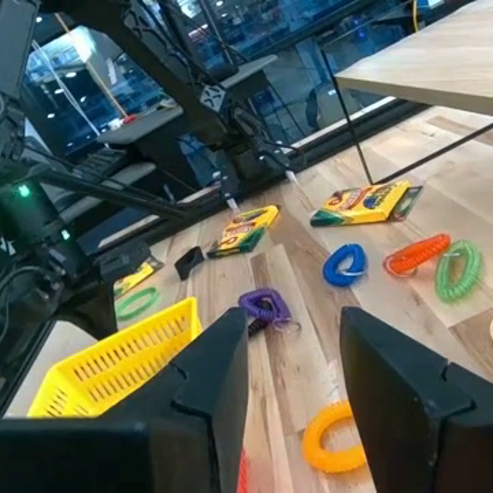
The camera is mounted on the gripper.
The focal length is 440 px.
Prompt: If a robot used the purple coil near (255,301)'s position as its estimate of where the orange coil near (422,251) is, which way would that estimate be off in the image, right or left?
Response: left

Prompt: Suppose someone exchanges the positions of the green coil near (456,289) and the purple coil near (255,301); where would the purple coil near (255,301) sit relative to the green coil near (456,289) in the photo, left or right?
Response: right

